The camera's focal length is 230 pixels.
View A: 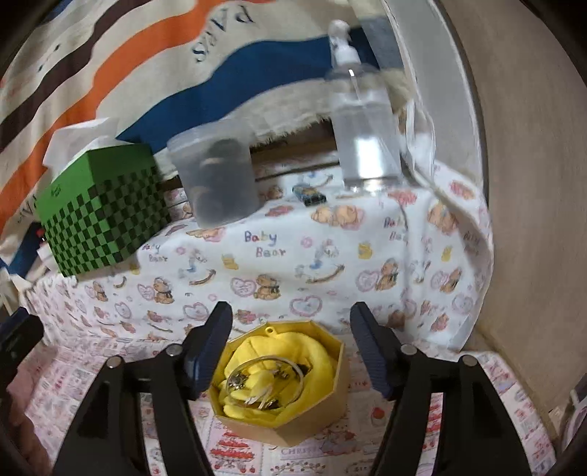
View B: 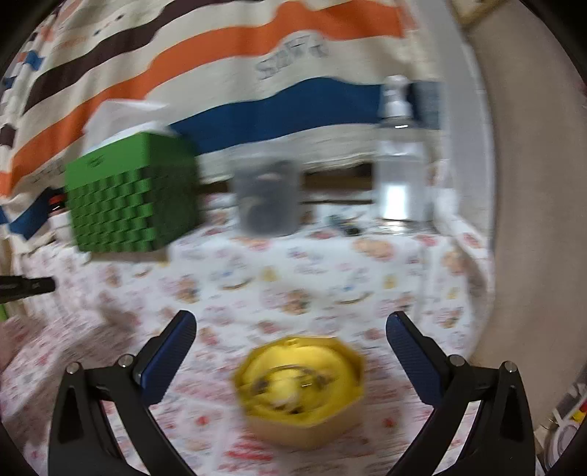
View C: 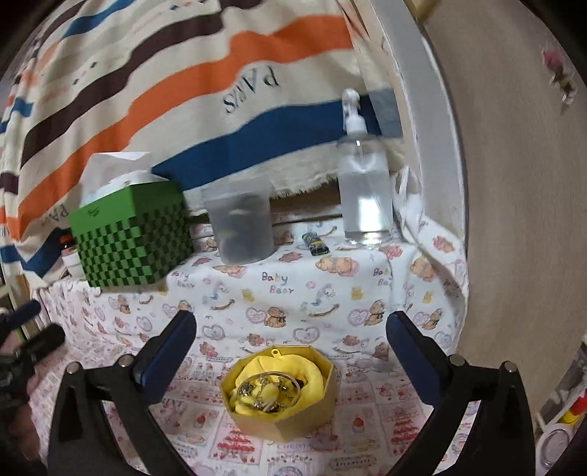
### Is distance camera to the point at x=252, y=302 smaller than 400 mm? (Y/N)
Y

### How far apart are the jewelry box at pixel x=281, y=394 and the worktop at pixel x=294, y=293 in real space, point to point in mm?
120 mm

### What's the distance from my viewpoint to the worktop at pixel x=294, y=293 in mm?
259 mm

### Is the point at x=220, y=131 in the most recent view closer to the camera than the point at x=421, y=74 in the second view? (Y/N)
N

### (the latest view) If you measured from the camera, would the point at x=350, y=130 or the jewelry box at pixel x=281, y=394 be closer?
the jewelry box at pixel x=281, y=394

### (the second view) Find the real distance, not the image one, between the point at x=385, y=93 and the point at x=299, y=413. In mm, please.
379 mm

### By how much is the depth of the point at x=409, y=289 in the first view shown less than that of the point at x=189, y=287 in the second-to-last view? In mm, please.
39 mm

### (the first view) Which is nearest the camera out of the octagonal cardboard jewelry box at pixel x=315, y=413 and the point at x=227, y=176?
the octagonal cardboard jewelry box at pixel x=315, y=413

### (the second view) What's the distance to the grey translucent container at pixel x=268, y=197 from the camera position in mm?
236 mm

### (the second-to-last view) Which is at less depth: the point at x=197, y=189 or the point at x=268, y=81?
the point at x=268, y=81

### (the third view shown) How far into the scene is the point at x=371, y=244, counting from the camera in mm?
272 mm

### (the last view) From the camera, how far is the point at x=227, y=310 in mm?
283 mm

